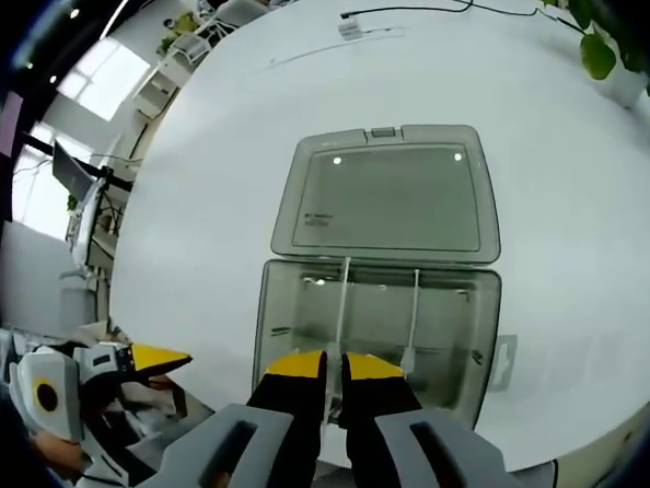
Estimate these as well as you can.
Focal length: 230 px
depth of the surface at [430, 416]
0.050 m
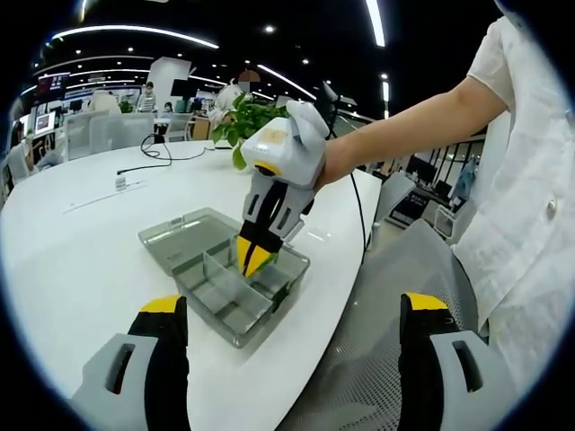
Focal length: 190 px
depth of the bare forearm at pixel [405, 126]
0.197 m
